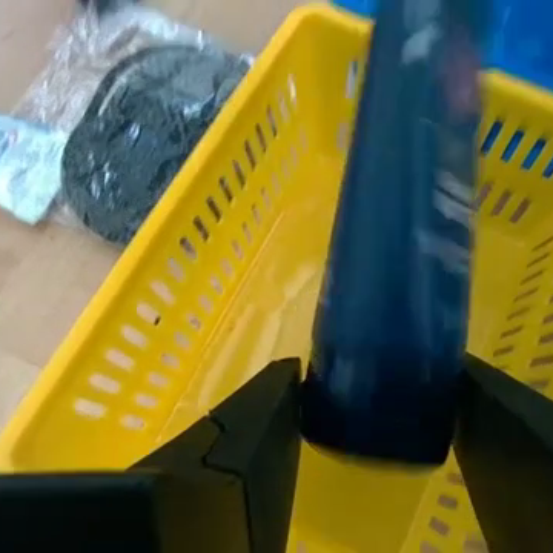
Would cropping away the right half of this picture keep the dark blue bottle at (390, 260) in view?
no

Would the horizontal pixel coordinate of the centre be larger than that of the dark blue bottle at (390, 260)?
no

